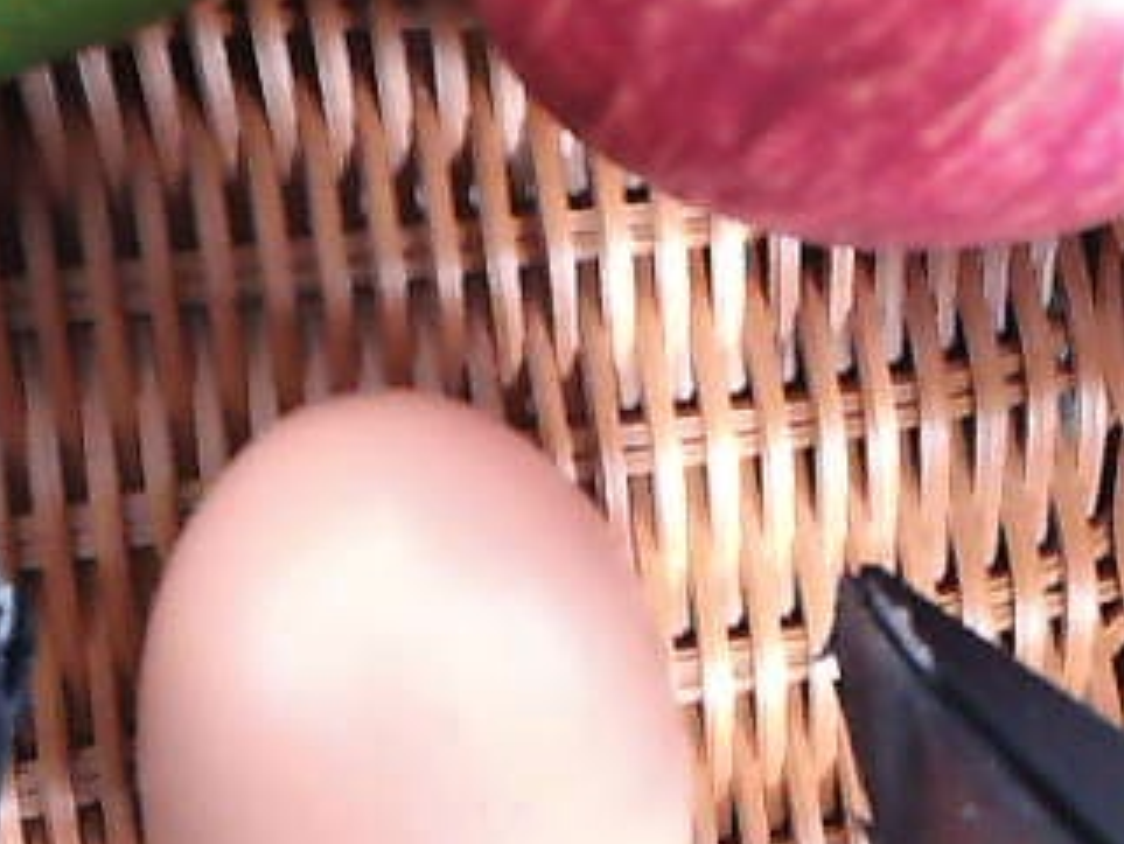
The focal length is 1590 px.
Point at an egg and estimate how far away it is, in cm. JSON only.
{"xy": [414, 740], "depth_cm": 11.1}
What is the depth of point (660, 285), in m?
0.149
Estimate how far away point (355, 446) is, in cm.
12.0
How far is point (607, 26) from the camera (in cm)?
9.2
